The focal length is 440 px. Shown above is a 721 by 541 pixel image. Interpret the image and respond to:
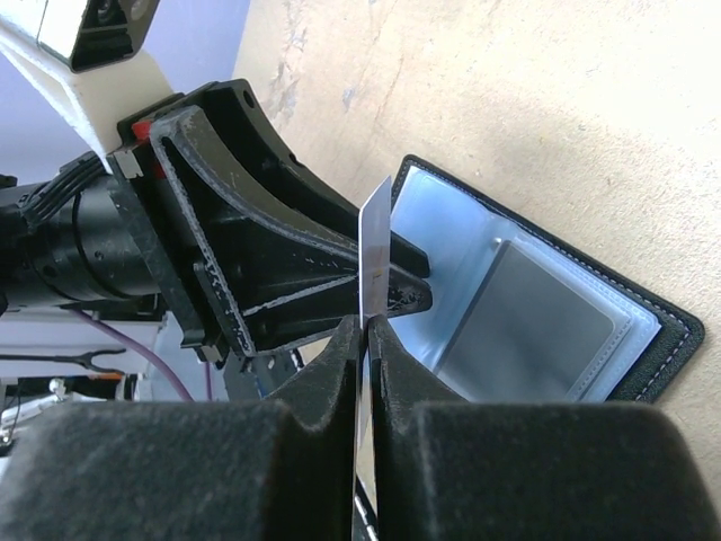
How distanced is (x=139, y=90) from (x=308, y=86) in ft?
0.754

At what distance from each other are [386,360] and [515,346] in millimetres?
83

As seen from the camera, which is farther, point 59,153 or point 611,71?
point 59,153

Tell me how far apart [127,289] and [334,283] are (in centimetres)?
8.8

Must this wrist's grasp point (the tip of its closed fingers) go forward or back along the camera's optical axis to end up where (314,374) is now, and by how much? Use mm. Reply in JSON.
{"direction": "back", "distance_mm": 57}

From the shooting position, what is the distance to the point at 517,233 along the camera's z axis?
0.565 feet

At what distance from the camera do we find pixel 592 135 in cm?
15.8

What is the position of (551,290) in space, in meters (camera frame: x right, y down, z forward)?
(0.065, 0.005, 0.156)

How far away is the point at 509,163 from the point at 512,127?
0.62 inches

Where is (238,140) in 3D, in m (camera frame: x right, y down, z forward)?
(-0.056, -0.058, 0.189)

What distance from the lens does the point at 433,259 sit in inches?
8.35

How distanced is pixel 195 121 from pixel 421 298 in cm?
11.0

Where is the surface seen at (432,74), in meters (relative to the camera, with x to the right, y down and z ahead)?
(0.034, -0.108, 0.237)

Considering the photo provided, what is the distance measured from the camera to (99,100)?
143 mm

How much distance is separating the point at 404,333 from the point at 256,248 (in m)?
0.091

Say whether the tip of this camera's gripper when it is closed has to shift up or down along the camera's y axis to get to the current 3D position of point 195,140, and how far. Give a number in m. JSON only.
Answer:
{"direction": "up", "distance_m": 0.060}

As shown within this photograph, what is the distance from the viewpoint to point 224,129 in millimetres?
187

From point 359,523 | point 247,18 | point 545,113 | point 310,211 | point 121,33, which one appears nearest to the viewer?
point 121,33

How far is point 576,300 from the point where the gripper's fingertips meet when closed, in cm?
7.2

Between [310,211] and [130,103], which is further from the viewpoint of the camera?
[310,211]

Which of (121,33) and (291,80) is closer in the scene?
(121,33)

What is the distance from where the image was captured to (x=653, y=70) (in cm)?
14.2

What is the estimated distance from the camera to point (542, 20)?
0.180 meters

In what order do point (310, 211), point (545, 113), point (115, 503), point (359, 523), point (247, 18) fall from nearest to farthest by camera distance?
point (115, 503)
point (545, 113)
point (310, 211)
point (359, 523)
point (247, 18)

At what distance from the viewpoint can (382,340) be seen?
11.5 centimetres

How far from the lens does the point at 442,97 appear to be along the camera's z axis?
0.748 feet

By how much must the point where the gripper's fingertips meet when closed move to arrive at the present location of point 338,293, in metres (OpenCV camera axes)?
(-0.011, -0.009, 0.033)
